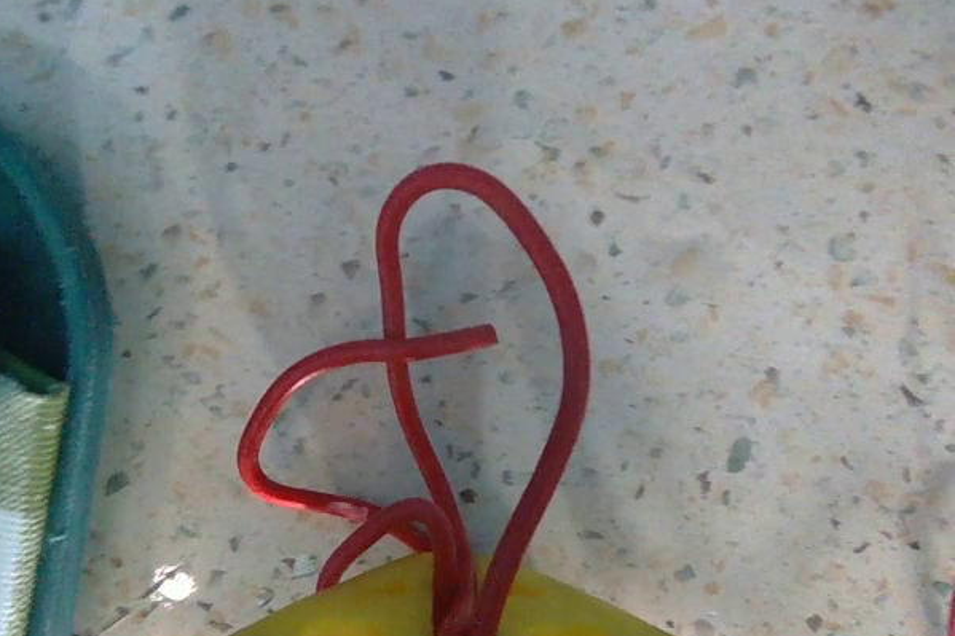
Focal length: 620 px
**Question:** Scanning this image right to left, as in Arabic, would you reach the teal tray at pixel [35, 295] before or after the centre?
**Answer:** After

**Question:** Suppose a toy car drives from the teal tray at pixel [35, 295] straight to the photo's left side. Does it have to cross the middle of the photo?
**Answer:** No

